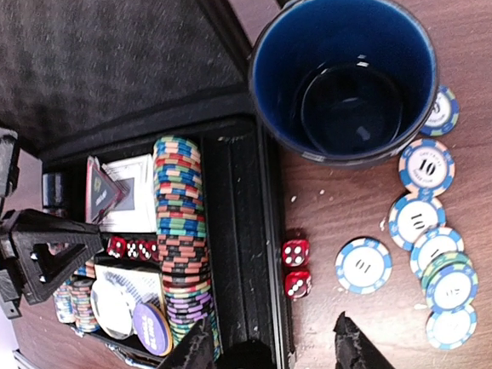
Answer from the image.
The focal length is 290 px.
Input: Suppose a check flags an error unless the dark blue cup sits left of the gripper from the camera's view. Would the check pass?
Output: No
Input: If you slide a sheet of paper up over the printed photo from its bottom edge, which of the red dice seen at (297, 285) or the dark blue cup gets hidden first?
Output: The red dice
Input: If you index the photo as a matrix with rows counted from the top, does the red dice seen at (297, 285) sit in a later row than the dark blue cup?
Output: Yes
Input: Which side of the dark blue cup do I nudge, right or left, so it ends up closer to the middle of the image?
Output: Right
